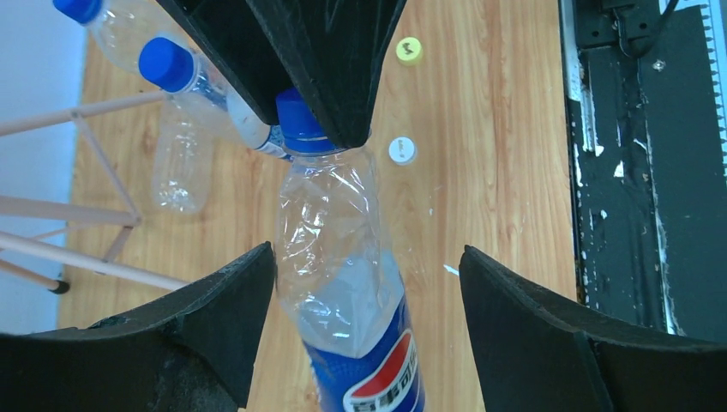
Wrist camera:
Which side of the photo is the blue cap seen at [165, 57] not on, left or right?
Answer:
right
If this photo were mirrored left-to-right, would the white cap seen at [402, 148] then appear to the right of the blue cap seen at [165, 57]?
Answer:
no
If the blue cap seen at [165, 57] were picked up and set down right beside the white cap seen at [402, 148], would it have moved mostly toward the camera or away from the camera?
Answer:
away from the camera
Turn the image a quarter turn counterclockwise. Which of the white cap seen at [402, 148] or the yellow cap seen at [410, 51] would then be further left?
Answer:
the yellow cap
